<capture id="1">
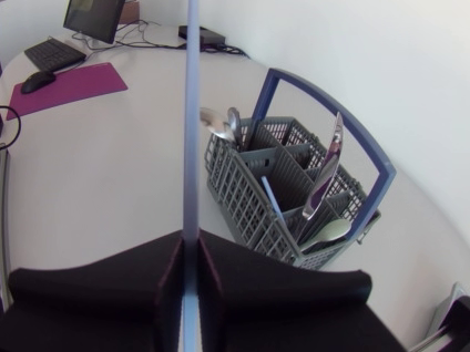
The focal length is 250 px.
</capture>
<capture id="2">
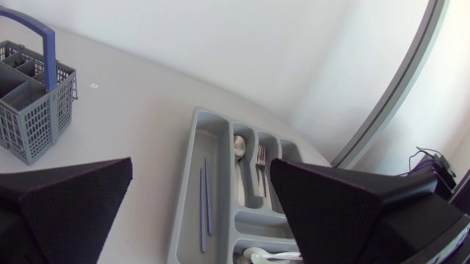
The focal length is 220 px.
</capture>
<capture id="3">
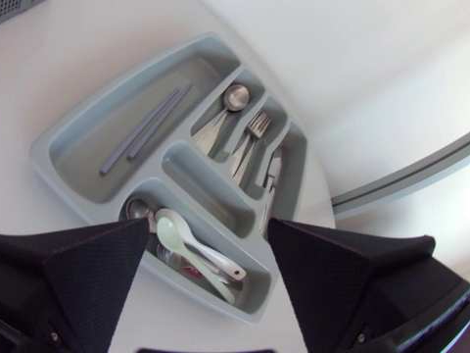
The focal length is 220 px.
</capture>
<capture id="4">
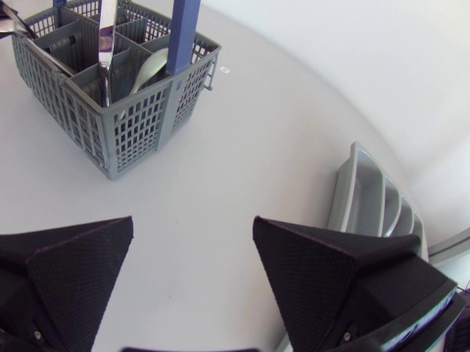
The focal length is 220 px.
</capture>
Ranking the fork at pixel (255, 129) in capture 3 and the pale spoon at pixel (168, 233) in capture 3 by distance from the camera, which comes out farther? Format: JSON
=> {"answer": "fork"}
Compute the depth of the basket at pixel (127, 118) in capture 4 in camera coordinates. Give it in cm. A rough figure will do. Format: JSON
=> {"answer_cm": 15}
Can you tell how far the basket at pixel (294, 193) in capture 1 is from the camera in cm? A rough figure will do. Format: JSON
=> {"answer_cm": 34}
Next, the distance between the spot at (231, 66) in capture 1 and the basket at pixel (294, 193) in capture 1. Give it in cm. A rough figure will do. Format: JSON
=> {"answer_cm": 68}
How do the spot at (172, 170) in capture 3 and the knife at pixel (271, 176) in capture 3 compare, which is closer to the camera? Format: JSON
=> {"answer": "spot at (172, 170) in capture 3"}
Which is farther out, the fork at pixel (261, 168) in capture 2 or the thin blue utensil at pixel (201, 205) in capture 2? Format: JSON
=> {"answer": "fork"}
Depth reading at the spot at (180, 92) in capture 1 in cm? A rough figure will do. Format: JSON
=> {"answer_cm": 64}
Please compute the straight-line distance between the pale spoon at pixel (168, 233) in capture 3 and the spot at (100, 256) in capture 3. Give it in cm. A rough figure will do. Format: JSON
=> {"answer_cm": 14}
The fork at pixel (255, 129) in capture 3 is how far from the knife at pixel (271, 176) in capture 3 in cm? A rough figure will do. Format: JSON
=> {"answer_cm": 9}
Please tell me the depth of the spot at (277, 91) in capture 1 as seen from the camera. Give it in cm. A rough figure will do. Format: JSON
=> {"answer_cm": 77}
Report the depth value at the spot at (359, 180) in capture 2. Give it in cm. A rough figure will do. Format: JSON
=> {"answer_cm": 7}
